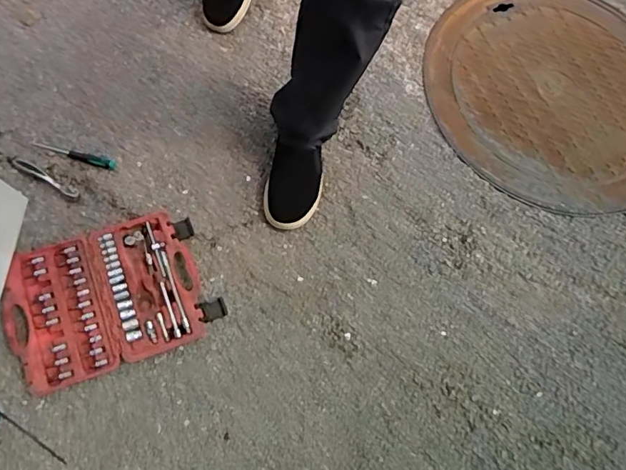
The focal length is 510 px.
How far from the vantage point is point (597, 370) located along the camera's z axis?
1.016m

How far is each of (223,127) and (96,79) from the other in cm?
29.1

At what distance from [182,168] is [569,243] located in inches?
31.78

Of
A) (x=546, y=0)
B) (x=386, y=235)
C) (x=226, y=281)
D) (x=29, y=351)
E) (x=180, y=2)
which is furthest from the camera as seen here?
(x=546, y=0)

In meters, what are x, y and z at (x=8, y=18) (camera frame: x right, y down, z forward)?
(-0.666, -0.474, 1.073)

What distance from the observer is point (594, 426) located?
3.140 ft

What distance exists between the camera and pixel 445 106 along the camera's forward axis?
1178mm

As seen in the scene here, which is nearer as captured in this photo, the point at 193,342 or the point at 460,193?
the point at 193,342

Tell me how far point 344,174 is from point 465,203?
26.1cm

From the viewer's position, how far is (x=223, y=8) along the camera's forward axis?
3.655 feet

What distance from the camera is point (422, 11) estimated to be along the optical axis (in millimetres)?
1261

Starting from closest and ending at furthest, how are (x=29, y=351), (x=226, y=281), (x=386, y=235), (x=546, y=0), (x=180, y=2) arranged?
(x=29, y=351) < (x=226, y=281) < (x=386, y=235) < (x=180, y=2) < (x=546, y=0)

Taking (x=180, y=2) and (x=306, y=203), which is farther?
(x=180, y=2)

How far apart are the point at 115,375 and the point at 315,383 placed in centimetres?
34.4

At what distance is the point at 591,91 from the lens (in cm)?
123.1

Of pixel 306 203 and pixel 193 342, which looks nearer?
pixel 193 342

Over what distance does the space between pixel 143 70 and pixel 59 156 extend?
26.3cm

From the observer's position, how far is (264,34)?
46.11 inches

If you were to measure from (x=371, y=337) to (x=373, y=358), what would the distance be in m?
0.039

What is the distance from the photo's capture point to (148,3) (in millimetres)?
1150

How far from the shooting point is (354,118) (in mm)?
1129

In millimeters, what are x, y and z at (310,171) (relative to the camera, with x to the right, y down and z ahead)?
(-5, -124, 1002)

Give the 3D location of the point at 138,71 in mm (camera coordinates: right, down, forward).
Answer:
(-377, -353, 1081)
